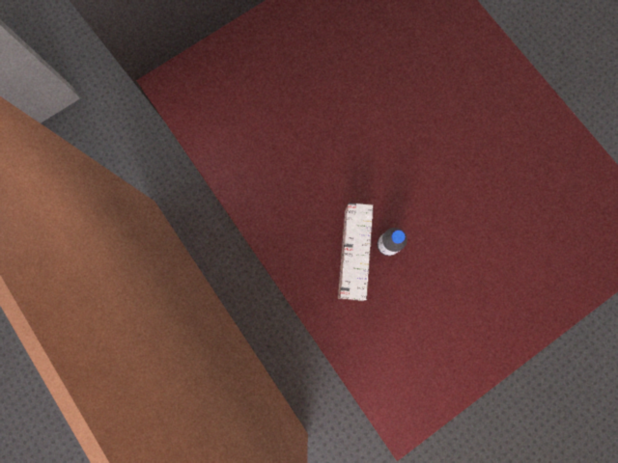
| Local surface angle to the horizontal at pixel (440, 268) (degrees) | 0° |
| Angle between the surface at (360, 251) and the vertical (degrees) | 90° |
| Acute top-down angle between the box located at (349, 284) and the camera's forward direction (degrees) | 5° |
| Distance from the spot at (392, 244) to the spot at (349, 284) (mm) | 147 millimeters |
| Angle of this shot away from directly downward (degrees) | 10° |
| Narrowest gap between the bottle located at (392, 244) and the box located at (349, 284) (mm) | 32 millimeters |
